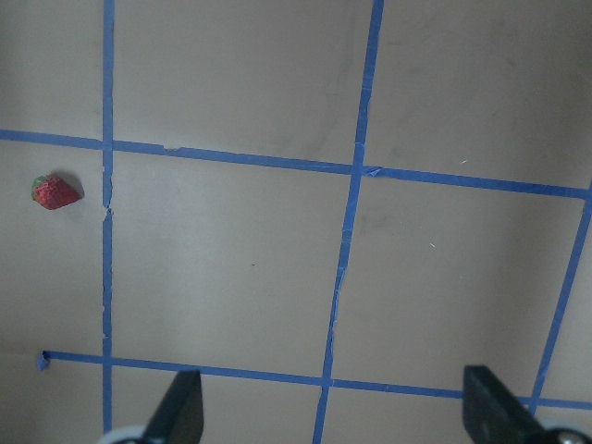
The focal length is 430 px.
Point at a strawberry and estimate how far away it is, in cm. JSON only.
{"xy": [50, 190], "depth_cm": 39.8}
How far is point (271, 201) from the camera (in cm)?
42.6
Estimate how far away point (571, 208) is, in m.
0.43
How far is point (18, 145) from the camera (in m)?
0.41
